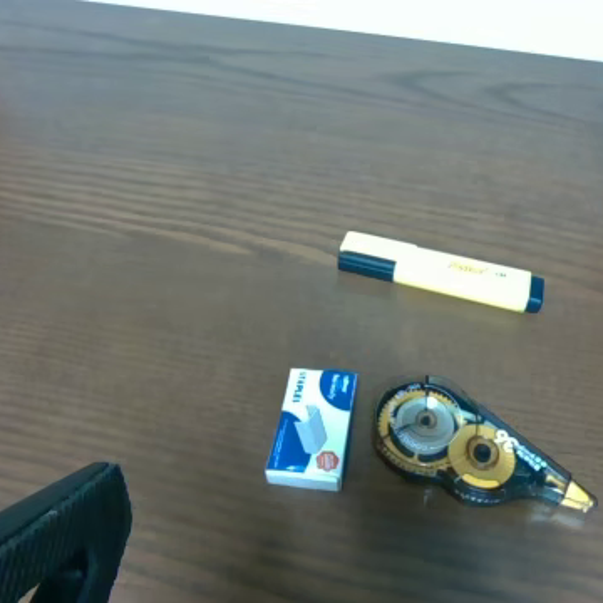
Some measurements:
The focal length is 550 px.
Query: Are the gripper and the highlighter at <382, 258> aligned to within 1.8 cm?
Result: no
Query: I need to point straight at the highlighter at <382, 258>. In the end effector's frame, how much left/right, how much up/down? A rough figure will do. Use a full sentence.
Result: Move the gripper 1 cm to the right and 4 cm down.
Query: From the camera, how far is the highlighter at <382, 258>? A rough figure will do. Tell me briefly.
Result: The highlighter at <382, 258> sits about 31 cm away.
